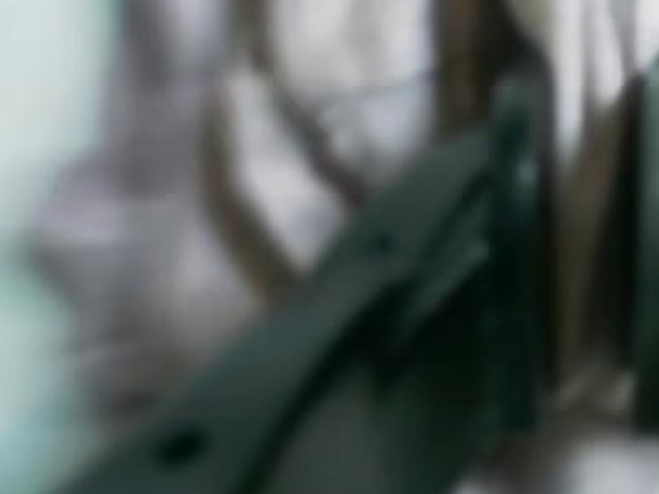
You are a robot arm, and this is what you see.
Question: Would you say the point at (71,272) is behind the point at (587,112), depth-wise, from the camera's view?
Answer: yes

Question: Range to the point at (513,316)? Reply in plain English.
Answer: The camera is separated from the point at (513,316) by 0.099 m.

Question: How far off is the point at (585,181) from whoever took this picture? Reply in plain English.
Answer: Seen from the camera, the point at (585,181) lies at a depth of 0.106 m.

Question: Is the point at (51,233) less than 0.08 m away from where the picture was taken?
Answer: no

